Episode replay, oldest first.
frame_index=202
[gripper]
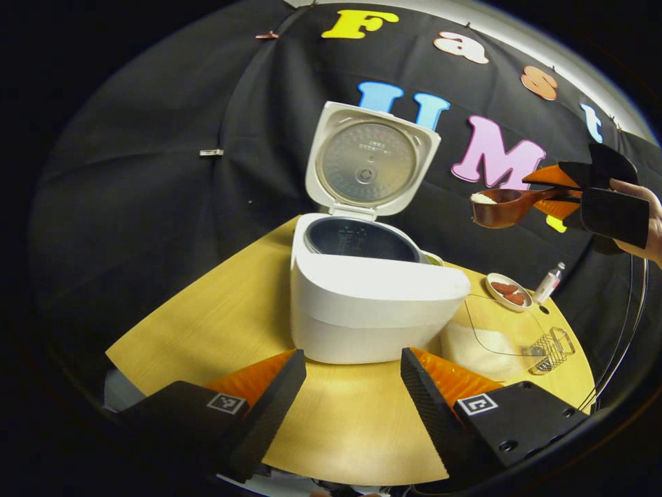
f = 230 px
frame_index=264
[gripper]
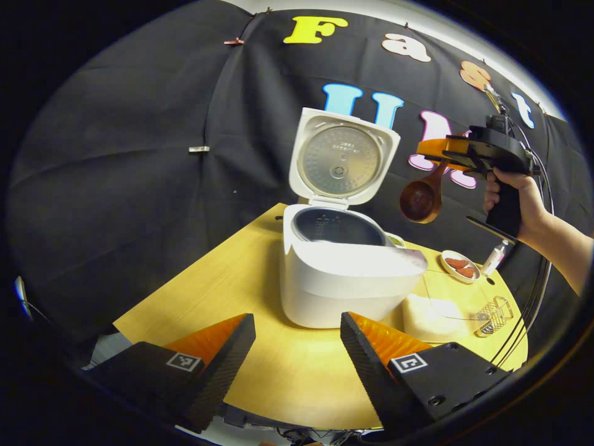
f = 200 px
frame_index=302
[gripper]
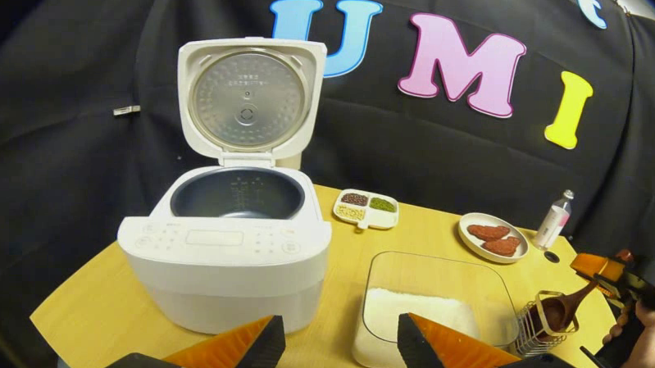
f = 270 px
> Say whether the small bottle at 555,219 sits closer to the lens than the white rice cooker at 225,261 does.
No
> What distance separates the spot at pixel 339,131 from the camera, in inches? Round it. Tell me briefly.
I'd estimate 29 inches.
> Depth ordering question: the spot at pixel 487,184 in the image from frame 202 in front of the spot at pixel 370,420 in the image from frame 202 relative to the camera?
No
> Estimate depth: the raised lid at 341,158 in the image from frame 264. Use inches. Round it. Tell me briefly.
The depth is 17 inches.
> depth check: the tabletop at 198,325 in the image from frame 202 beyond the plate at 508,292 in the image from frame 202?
No
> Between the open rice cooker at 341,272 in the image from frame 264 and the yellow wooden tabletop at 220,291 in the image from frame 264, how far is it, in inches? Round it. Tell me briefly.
approx 10 inches
